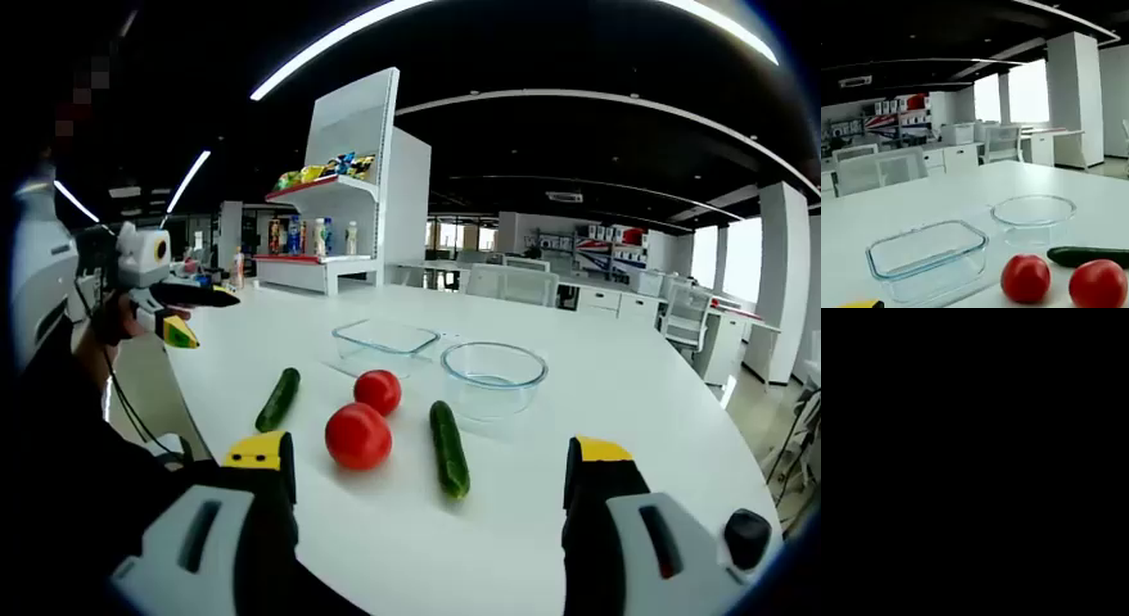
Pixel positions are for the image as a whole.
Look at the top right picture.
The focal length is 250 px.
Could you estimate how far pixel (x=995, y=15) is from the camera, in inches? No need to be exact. Approximately 144 in.
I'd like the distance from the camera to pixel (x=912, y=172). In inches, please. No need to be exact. The camera is 51 in from pixel (x=912, y=172).
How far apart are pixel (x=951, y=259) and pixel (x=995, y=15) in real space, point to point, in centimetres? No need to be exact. About 409 cm, straight-line.
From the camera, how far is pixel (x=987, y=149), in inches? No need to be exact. Somewhere near 112 in.
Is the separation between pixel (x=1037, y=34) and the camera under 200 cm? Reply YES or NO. NO
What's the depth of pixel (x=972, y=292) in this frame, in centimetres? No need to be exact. Approximately 34 cm.
